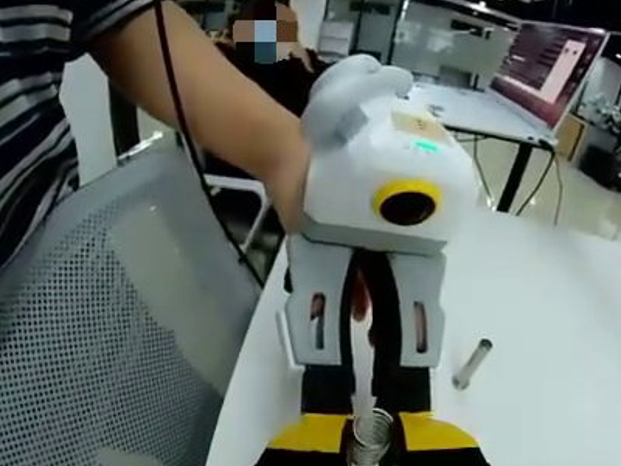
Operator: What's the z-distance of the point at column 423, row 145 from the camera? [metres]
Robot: Approximately 0.110 m.
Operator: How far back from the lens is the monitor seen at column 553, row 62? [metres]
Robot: Approximately 0.454 m.
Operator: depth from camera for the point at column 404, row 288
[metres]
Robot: Approximately 0.156 m.
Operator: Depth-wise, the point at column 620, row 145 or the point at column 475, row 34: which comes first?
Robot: The point at column 620, row 145.
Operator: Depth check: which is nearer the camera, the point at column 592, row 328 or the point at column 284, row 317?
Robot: The point at column 284, row 317.
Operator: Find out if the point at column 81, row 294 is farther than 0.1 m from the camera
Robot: Yes.
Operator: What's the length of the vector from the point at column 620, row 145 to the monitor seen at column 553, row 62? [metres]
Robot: Approximately 4.942 m.
